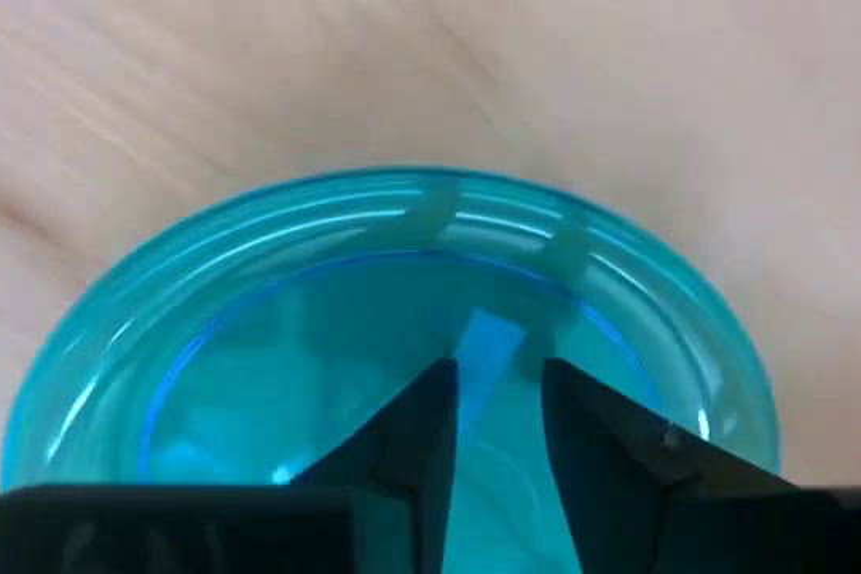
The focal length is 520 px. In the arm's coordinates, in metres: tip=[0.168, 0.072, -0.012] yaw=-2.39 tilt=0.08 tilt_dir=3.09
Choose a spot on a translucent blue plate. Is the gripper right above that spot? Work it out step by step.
Translucent blue plate: at (263, 324)
Where the gripper would land: (496, 377)
Offset right in the image ≈ -0.046 m
Offset up in the image ≈ 0.013 m
Image right, in the arm's axes = (cos(yaw), sin(yaw)) = (cos(-2.39), sin(-2.39)) = (-0.731, -0.683)
Image up, in the arm's axes = (-sin(yaw), cos(yaw)) = (0.683, -0.731)
Move = offset right × image right + offset up × image up = -0.046 × (-0.731, -0.683) + 0.013 × (0.683, -0.731) = (0.043, 0.022) m
New position = tip + move = (0.168, 0.072) + (0.043, 0.022) = (0.211, 0.094) m
Length of the move = √(0.043² + 0.022²) = 0.048 m
Lined up (within 0.02 m)? 0.048 ≥ 0.02, so no
